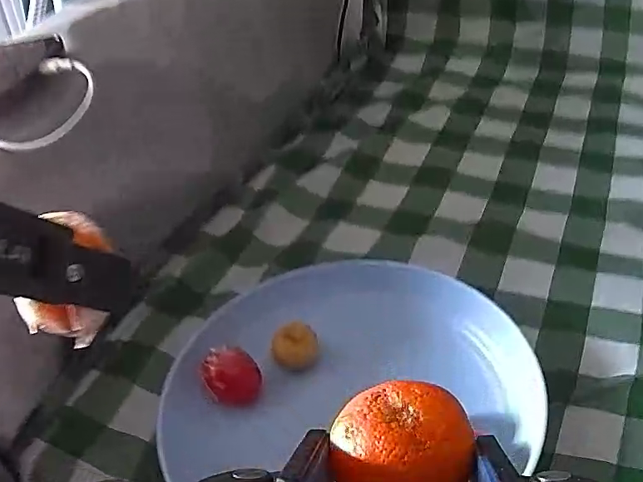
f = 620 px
Moving the plate seen at 411,303 over to the small yellow fruit seen at 294,345 requires a horizontal shift in the frame to the left.
direction to move the red cherry tomato seen at 229,376 to reach the plate seen at 411,303, left or right: right
